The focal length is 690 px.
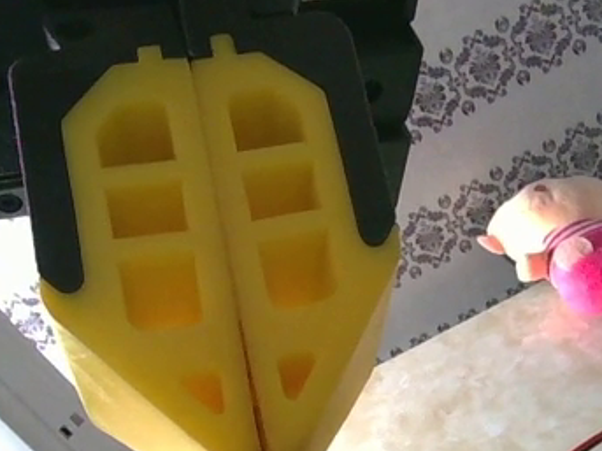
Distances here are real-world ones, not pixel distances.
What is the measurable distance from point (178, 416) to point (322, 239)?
1.27 inches

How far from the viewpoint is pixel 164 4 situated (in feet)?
0.385

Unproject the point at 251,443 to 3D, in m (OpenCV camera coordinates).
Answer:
(-0.007, 0.029, 0.089)

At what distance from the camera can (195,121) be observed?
10.4 cm

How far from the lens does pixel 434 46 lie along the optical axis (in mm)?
689

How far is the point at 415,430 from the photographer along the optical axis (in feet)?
1.917

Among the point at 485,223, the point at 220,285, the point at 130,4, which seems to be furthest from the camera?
the point at 485,223

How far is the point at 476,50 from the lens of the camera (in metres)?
0.694

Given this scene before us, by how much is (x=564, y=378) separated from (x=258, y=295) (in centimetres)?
52.1

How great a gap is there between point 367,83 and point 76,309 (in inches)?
3.44

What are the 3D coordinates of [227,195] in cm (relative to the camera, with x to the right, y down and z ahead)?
(-1.1, -0.4, 10.0)

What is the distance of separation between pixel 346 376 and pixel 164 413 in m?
0.026

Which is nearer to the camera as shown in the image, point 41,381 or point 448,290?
point 41,381

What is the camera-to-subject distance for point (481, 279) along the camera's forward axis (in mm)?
761

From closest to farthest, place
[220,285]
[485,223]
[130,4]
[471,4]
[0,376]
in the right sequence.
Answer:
[220,285] < [130,4] < [0,376] < [471,4] < [485,223]

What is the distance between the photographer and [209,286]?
0.095 metres

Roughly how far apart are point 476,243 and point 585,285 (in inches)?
7.33

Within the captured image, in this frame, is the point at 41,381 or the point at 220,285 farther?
the point at 41,381

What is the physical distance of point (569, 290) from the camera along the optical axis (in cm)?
58.8

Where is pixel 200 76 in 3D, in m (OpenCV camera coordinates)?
(-0.015, -0.022, 0.107)

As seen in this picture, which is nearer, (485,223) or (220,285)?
(220,285)

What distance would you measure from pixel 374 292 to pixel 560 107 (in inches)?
26.84

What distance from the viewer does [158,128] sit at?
10.5 cm
